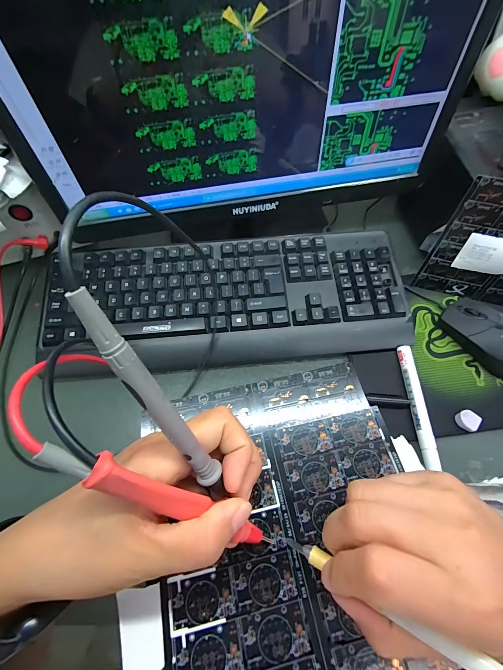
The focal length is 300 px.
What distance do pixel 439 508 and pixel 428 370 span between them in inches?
9.29

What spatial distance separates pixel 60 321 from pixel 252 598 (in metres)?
0.327

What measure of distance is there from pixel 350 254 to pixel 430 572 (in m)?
0.327

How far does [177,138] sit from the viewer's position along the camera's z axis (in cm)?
29.0

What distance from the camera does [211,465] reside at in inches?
5.92

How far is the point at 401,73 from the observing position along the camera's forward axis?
0.279 meters

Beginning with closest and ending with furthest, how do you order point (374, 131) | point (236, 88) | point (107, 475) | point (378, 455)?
1. point (107, 475)
2. point (378, 455)
3. point (236, 88)
4. point (374, 131)

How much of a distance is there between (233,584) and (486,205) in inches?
15.76

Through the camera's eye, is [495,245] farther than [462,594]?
Yes

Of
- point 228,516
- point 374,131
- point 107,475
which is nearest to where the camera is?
point 107,475

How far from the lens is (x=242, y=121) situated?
287 millimetres

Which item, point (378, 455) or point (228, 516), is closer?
point (228, 516)

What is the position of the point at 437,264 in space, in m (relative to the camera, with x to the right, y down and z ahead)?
(0.231, -0.088, 0.367)

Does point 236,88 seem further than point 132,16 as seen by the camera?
Yes

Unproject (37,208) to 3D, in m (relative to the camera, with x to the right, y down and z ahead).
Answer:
(-0.257, -0.152, 0.358)

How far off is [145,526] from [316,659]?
4.83 inches

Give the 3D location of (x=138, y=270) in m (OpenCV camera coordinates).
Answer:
(-0.139, -0.080, 0.366)

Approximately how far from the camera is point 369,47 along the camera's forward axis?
260mm

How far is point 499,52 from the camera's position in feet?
1.072

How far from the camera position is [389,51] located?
26.4 cm

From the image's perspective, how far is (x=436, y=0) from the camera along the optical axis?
0.243 m

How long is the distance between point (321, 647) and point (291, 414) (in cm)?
12.8

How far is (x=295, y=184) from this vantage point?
34.6 centimetres
